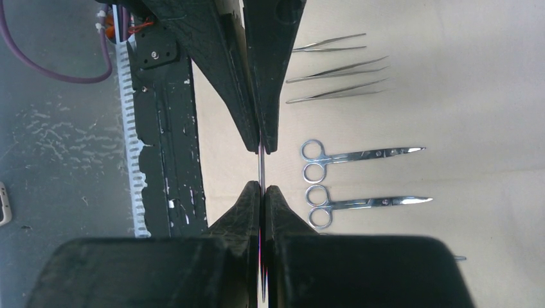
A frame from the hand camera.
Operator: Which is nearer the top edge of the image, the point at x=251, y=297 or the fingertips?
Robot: The fingertips.
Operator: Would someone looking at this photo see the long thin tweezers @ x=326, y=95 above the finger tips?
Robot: Yes.
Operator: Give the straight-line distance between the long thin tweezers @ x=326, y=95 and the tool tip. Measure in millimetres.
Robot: 216 millimetres.
